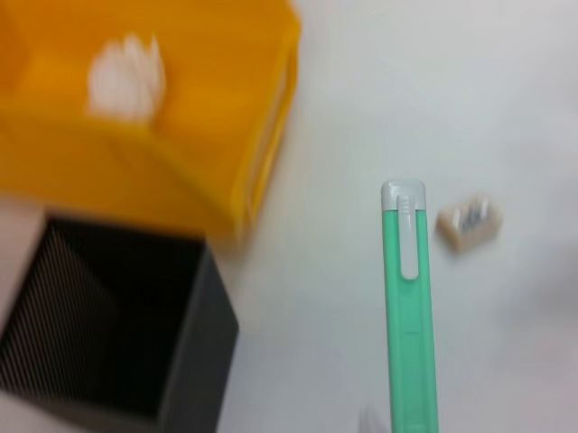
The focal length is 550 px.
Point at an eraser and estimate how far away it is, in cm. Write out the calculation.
Pixel: (468, 223)
Edge pixels: (442, 235), (496, 208)
Apparent size = √((496 − 442)² + (235 − 208)²) = 60 px
True size ≈ 4.1 cm
Distance = focal length × true size / apparent size = 550 × 4.1 / 60 = 37.6 cm
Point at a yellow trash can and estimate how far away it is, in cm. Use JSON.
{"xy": [187, 173], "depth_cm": 27.5}
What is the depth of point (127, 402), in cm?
31.1
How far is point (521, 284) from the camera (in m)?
0.339
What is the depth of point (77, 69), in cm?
42.1
